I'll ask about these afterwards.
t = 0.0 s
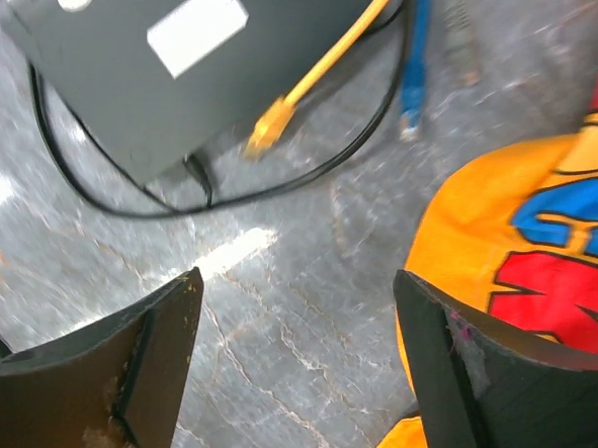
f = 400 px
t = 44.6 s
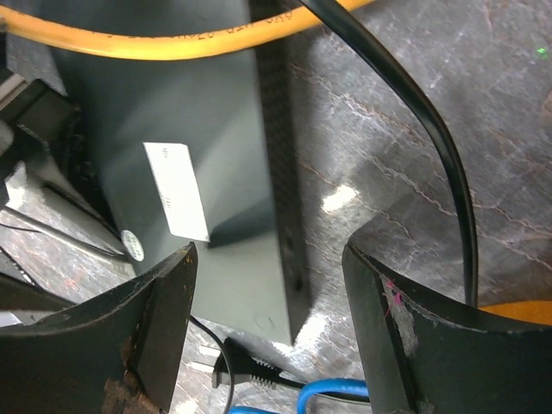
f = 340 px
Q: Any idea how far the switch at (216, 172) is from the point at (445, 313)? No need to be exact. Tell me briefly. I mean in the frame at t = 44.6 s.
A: About 89 mm.
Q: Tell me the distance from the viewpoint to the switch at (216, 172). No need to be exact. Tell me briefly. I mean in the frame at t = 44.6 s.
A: Roughly 129 mm.
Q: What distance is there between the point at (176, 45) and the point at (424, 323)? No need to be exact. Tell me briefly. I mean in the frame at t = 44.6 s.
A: Just about 94 mm.
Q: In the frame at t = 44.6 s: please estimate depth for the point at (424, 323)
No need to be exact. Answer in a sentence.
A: Its depth is about 72 mm.
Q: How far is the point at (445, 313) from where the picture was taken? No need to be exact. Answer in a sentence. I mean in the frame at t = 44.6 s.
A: I'd estimate 77 mm.
